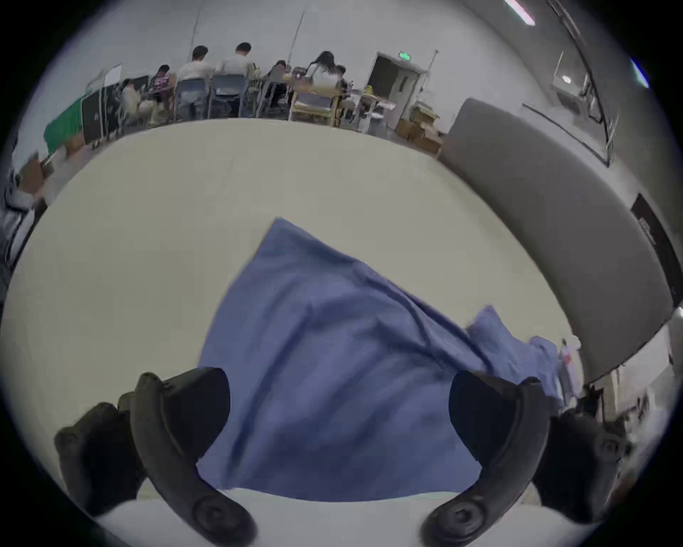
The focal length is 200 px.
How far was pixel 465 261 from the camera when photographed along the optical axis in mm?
405

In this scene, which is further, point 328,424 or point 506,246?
point 506,246

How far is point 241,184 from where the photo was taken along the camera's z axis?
358 mm

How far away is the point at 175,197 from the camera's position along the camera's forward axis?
289 mm

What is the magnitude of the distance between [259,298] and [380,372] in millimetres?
162

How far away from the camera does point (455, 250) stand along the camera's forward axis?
42.1cm

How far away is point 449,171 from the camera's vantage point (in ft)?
3.280

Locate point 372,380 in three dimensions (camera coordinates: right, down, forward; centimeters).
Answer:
(3.3, 11.5, 20.0)

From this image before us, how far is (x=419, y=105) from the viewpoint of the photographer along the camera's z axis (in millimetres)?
4252

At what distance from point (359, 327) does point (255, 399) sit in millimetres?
140

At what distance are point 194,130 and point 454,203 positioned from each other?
1094 millimetres

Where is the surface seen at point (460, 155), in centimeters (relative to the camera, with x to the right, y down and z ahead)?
(66.2, -66.2, 86.9)

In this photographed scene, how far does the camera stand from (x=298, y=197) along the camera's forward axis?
1.228 ft

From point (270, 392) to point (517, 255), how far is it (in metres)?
0.861

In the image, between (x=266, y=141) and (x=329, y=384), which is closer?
(x=329, y=384)

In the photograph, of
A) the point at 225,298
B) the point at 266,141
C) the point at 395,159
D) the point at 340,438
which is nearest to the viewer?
the point at 340,438

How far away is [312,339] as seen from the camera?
21.2cm

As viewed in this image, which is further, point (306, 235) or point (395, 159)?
point (395, 159)

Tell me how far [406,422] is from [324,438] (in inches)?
3.50

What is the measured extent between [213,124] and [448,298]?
1.114 meters

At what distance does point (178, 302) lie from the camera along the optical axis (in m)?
0.187

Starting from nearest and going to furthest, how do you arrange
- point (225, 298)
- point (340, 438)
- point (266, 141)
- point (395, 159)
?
point (340, 438)
point (225, 298)
point (266, 141)
point (395, 159)

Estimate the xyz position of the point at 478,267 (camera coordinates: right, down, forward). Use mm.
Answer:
(324, -17, 410)
